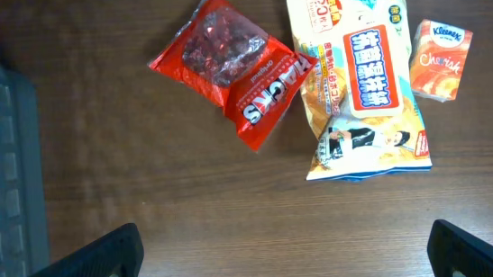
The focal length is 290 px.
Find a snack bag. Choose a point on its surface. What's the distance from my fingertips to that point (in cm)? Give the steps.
Where the fingertips would meet: at (283, 238), depth ≈ 9.5 cm
Snack bag: at (223, 57), depth ≈ 29.9 cm
Ahead = object depth - fingertip depth = 29.9 - 9.5 = 20.4 cm
Right of the fingertips ≈ -6.3 cm
Down from the fingertips ≈ -11.3 cm
Straight-line distance = √(ahead² + right² + down²) = √(20.4² + (-6.3)² + (-11.3)²) = 24.2 cm
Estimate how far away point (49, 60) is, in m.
0.34
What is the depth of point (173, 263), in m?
0.34
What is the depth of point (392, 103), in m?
0.28
